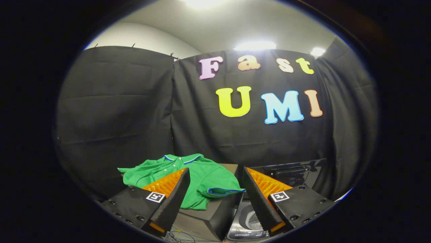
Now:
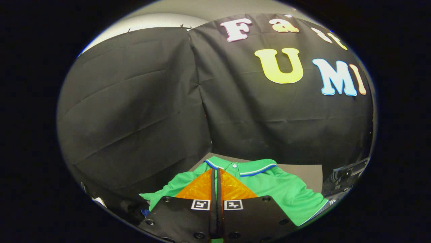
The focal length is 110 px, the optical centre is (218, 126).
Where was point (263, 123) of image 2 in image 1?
[215, 147]
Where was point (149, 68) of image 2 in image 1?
[138, 92]
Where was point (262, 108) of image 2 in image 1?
[215, 135]
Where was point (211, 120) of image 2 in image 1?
[174, 141]
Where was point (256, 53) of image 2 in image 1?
[216, 91]
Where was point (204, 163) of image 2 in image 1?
[163, 157]
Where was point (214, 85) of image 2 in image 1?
[181, 114]
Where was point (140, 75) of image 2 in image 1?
[131, 96]
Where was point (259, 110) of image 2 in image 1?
[212, 136]
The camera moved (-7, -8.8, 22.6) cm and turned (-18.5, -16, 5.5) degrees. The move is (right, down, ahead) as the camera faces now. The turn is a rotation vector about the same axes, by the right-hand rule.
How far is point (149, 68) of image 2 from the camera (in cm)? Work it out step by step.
In image 1: (138, 92)
Lens distortion: too large to triangulate
Depth by eye ≈ 47.9 cm
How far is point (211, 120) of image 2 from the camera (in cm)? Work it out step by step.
In image 1: (174, 141)
Lens distortion: too large to triangulate
Depth by eye ≈ 85.9 cm
